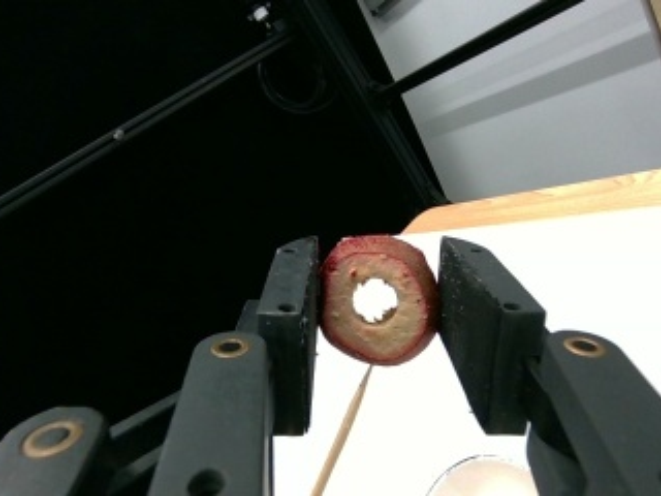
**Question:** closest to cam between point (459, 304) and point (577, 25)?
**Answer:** point (459, 304)

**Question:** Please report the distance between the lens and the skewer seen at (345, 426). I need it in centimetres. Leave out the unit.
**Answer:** 34.0

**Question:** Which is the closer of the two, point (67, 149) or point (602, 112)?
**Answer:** point (67, 149)

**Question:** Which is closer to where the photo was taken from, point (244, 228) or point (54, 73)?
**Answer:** point (54, 73)

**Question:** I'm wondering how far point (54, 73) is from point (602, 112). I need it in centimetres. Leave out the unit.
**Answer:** 152.3

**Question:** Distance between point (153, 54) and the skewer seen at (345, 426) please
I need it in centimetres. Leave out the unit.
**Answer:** 119.2

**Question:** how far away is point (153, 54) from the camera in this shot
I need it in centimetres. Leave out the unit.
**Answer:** 120.9

